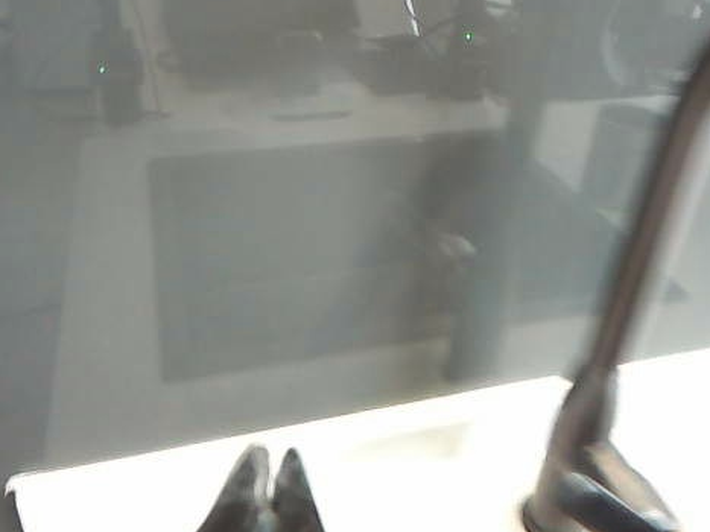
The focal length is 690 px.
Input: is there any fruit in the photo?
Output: no, none in view
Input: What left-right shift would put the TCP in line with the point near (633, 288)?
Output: 14.8 cm right.
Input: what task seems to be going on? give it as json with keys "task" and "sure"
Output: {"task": "unclear, maybe moving near or reaching for something on the bright surface", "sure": false}
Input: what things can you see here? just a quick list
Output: gripper fingertips, bright white surface, hazy grey panel, blurry dark rod-like object, small green lights
